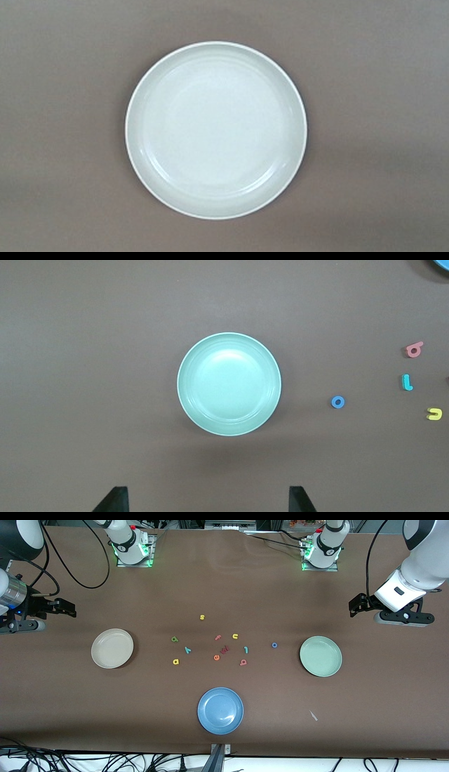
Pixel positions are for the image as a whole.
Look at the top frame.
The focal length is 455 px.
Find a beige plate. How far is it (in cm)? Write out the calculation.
Location: (216, 130)
Opposite edges: (124, 130), (307, 130)
Span in pixels = 307 − 124 = 183 px
Actual span ≈ 20.0 cm
Depth = focal length × actual span / span in pixels = 455 × 20.0 / 183 = 49.7 cm
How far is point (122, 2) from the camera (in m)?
0.48
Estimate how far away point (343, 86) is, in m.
0.51
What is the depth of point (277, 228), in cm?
55.3
